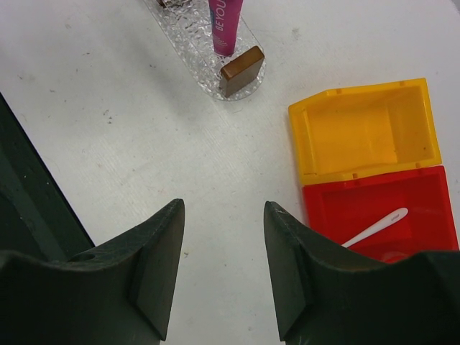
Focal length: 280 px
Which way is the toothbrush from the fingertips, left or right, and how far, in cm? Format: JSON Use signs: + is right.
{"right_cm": 26.4}
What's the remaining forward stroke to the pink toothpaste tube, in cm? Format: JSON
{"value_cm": 23.6}
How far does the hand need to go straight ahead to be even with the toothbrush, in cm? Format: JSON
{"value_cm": 14.5}
